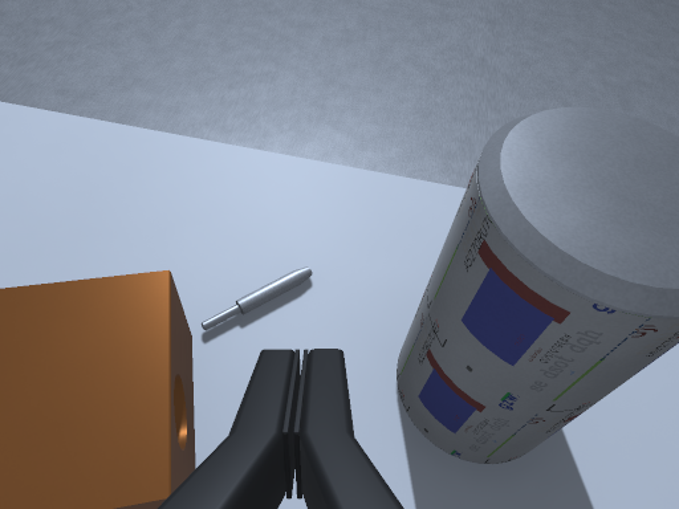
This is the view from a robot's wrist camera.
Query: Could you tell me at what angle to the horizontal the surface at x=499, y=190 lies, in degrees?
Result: 44°
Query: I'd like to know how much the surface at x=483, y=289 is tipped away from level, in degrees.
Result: 90°
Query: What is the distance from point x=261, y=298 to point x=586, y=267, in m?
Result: 0.151 m
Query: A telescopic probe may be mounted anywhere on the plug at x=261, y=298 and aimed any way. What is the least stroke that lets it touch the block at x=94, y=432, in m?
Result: 0.005 m
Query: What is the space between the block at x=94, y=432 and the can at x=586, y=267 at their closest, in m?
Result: 0.082 m
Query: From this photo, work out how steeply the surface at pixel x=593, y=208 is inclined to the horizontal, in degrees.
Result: 0°
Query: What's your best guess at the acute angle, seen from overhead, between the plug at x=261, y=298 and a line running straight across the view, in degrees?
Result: 36°
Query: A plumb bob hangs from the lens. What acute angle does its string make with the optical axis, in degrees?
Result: 37°
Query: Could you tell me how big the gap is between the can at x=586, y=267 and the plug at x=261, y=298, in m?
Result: 0.054 m
